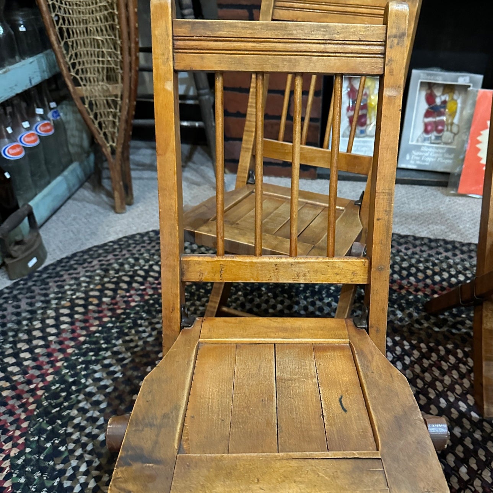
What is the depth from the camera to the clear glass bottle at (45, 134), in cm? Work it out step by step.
Edge pixels: (30, 89), (59, 174)
True span parallel to the image plane ≈ 34.9 cm
Apparent span = sqrt((59 - 30)^2 + (174 - 89)^2) = 90 px
Focal length ≈ 490 px
Depth = focal length * true span / apparent span = 490 * 34.9 / 90 = 190.0 cm
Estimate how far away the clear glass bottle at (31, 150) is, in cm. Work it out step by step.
Edge pixels: (14, 97), (45, 187)
True span parallel to the image plane ≈ 33.9 cm
Apparent span = sqrt((45 - 14)^2 + (187 - 97)^2) = 95 px
Depth = focal length * true span / apparent span = 490 * 33.9 / 95 = 174.9 cm
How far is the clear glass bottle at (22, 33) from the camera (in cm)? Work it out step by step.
Edge pixels: (17, 7), (34, 55)
True span parallel to the image plane ≈ 17.9 cm
Apparent span = sqrt((34 - 17)^2 + (55 - 7)^2) = 51 px
Depth = focal length * true span / apparent span = 490 * 17.9 / 51 = 172.0 cm
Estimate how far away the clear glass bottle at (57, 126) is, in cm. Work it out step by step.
Edge pixels: (44, 81), (67, 167)
True span parallel to the image plane ≈ 37.0 cm
Apparent span = sqrt((67 - 44)^2 + (167 - 81)^2) = 89 px
Depth = focal length * true span / apparent span = 490 * 37.0 / 89 = 203.7 cm
